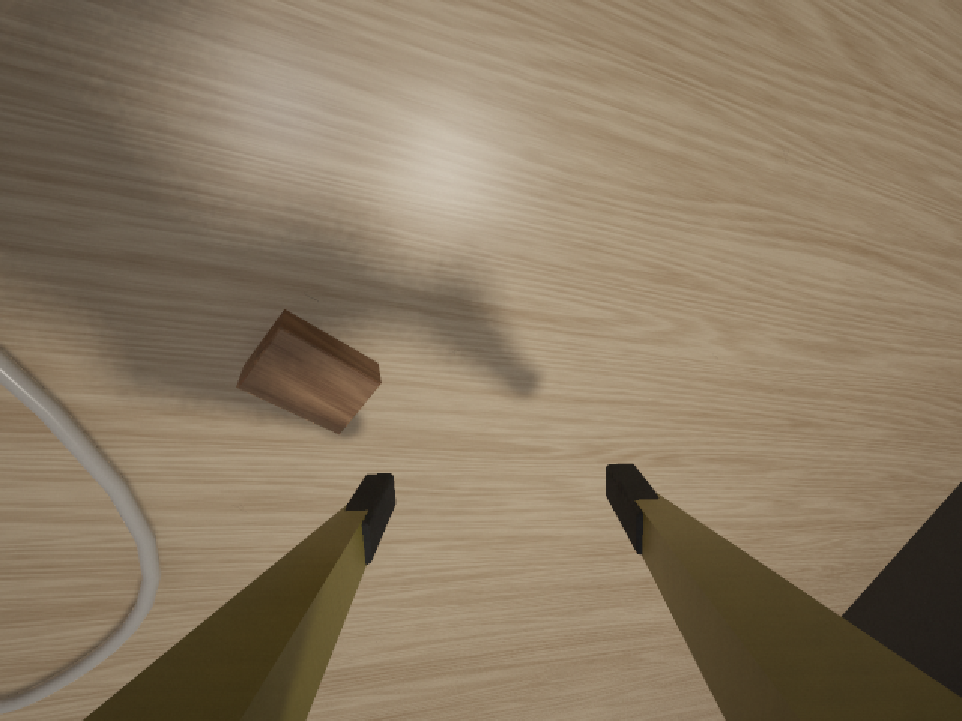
For the fingers to point straight at the block, how much horizontal and vertical travel is needed (inches)?

Left 2.5 inches and up 1.5 inches

Give the two-axis move, ignoring depth, that centers the gripper on pixel [242, 406]. Use inches.

Left 3.8 inches and up 0.9 inches

In the gripper's frame, what is the left/right and up/down move toward pixel [946, 0] (inches)?

Right 6.5 inches and up 6.8 inches

